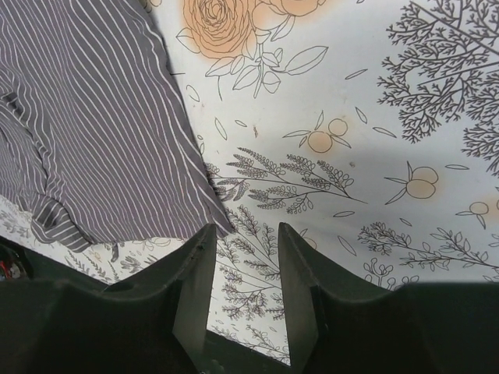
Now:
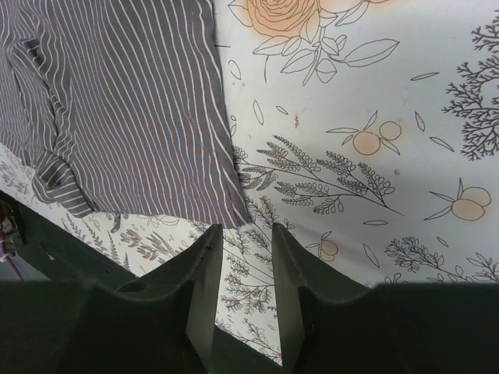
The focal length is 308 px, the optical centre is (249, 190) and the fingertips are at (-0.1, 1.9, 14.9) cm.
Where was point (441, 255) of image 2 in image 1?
[408, 235]
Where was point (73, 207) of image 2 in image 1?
[71, 243]
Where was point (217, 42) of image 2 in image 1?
[172, 71]
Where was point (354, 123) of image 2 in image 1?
[305, 125]
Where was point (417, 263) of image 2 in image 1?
[388, 246]
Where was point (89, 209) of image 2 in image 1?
[86, 243]
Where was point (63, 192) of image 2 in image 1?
[60, 230]
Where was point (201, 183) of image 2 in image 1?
[182, 202]
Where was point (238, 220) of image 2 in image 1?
[221, 232]
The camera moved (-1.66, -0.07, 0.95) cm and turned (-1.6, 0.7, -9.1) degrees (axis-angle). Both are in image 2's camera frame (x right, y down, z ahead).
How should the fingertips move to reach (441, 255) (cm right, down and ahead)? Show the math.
Match in image 1: (408, 235)
Lens distortion: small
Without the rotation = (408, 235) rotated by (1.6, -0.7, 9.1) degrees = (394, 250)
Disparity in x = 394 − 441 = -47 px
Pixels from centre = 394 − 249 = 145 px
Depth = (focal length × move right − pixels from centre × move ahead) / disparity = (308 × (-1.66) − 145 × 0.95) / (-47) = (-511.28 − 137.75) / (-47) = -649.03 / (-47) = 13.8 cm
Right of the camera = (x − centre x) × depth / focal length = (441 − 249) × 13.8 / 308 = 8.6 cm
Down from the camera = (y − centre y) × depth / focal length = (255 − 190) × 13.8 / 308 = 2.9 cm
Offset = (right, down, depth) − fingertips = (8.6, 2.9, 13.8) − (-0.1, 1.9, 14.9) = (8.7, 1.0, -1.1) cm
Would the fingertips close on that exact spot? no
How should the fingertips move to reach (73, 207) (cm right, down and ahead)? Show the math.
Match in image 1: (71, 243)
Lens distortion: small, but the point shifts too little to triangulate reliably
Depth by eye ≈ 27.2 cm
Right of the camera ≈ -15.8 cm
Down from the camera ≈ 1.5 cm
Offset = (right, down, depth) − fingertips = (-15.8, 1.5, 27.2) − (-0.1, 1.9, 14.9) = (-15.7, -0.4, 12.3) cm
Would the fingertips close on that exact spot? no
